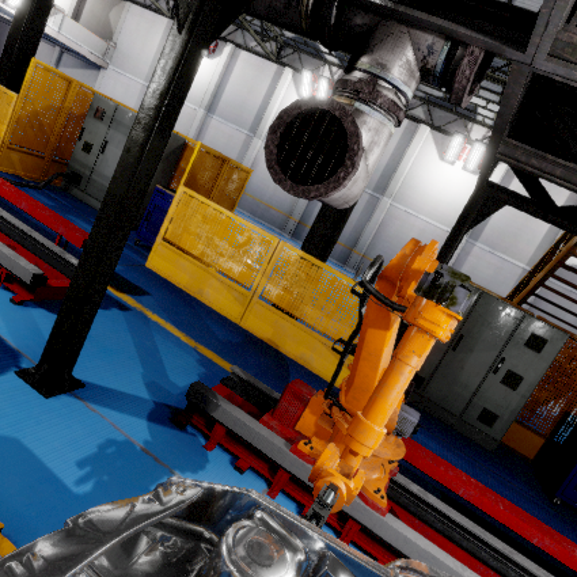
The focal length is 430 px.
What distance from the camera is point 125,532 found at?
4.69 ft

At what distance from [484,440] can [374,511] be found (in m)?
4.52

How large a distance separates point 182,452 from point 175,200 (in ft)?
15.6

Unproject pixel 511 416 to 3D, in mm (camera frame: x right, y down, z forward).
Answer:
(3515, 2009, 6717)

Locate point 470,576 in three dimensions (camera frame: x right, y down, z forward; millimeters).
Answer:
(1293, 2036, 3020)

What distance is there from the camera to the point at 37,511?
246 cm

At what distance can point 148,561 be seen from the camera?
5.20ft

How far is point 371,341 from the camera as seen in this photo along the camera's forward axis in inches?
112

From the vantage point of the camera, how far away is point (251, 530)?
155 cm

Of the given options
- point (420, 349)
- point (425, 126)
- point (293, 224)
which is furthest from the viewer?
point (293, 224)

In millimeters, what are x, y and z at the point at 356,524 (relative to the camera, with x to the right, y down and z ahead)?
(524, 1801, 3282)

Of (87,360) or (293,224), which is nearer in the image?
(87,360)

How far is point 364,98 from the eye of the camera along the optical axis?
2687mm

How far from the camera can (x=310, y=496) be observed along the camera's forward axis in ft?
11.4

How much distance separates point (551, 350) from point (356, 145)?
570 cm

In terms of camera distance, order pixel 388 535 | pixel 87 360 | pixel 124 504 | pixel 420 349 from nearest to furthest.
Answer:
pixel 124 504 < pixel 420 349 < pixel 388 535 < pixel 87 360

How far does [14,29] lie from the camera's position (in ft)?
31.6

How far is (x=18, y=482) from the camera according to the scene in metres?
2.57

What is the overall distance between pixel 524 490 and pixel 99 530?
6.39 meters

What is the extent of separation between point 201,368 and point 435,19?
3.92 metres

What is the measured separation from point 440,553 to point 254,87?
2512 centimetres

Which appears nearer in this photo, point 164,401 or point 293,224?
point 164,401

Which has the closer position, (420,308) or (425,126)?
(420,308)
